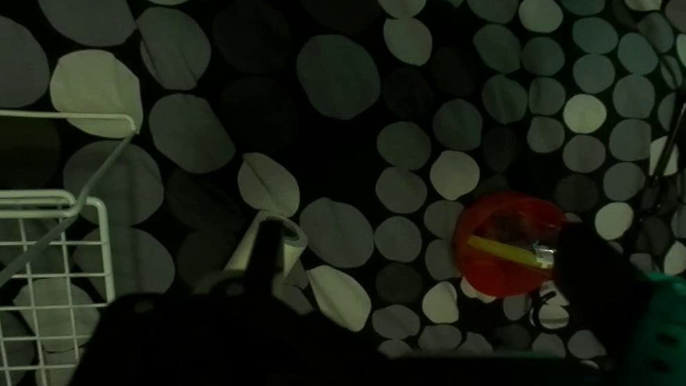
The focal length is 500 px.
Length of the straight line joining the surface at <150, 27> and the yellow strip at pixel <501, 250>, in inches? A rough figure will do. Use a full sentence.
Answer: The surface at <150, 27> and the yellow strip at pixel <501, 250> sit about 16 in from each other.
How far does the camera sit from the yellow strip at pixel <501, 250>, in inches? A rough figure will do. Use a full sentence.
Answer: Relative to the camera, the yellow strip at pixel <501, 250> sits at a depth of 21 in.
I need the actual distance from the surface at <201, 146> to the surface at <647, 168>, not the on-screen one. (Unit: inches) A rough figure will do. Use a full sentence.
Answer: As the crow flies, the surface at <201, 146> to the surface at <647, 168> is 18 in.
Distance between the surface at <101, 32> and the surface at <352, 267> please
(Unit: inches) A rough figure will do. Use a full sentence.
Answer: Going straight from the surface at <101, 32> to the surface at <352, 267> covers 14 in.
Estimate the distance between the camera and the surface at <647, 168>. (Unit: inches) A rough figure will do. Use a full sentence.
Answer: The surface at <647, 168> sits 21 in from the camera.
